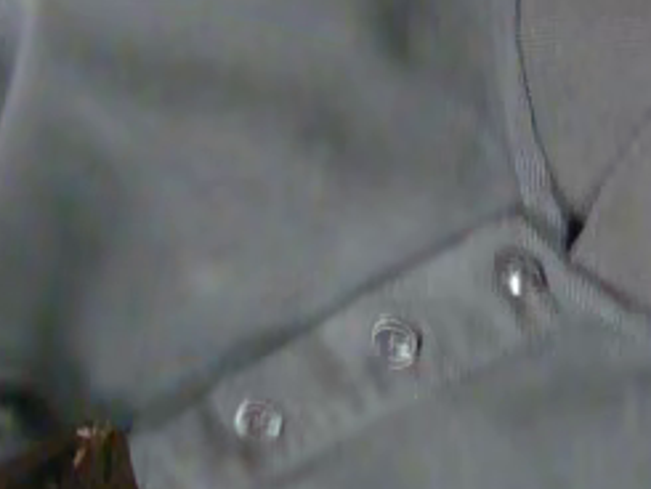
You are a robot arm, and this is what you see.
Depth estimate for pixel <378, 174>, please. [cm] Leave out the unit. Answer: 21.1
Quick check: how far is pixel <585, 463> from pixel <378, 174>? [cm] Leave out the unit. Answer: 8.3
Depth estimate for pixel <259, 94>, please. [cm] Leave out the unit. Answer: 22.5
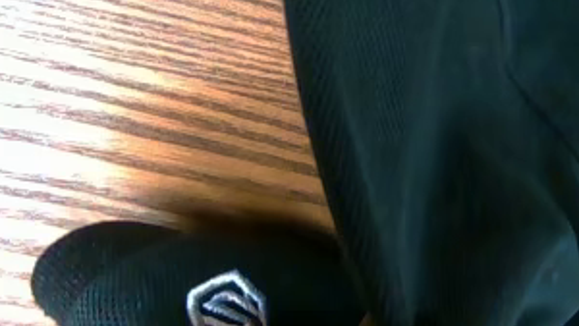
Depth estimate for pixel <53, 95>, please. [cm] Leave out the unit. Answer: 13.8
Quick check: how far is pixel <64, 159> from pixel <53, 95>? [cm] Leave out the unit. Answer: 1.5
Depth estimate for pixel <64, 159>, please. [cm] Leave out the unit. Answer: 14.5
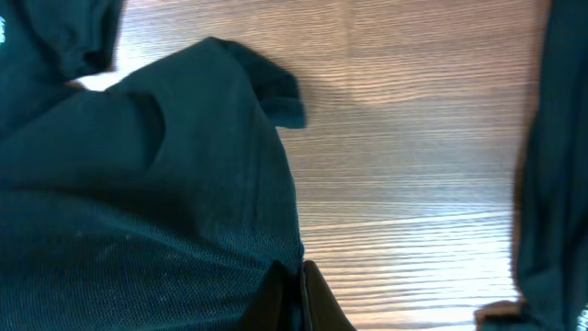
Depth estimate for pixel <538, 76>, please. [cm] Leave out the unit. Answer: 27.7
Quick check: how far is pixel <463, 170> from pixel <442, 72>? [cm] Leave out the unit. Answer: 9.9
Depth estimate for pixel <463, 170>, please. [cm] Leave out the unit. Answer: 29.7
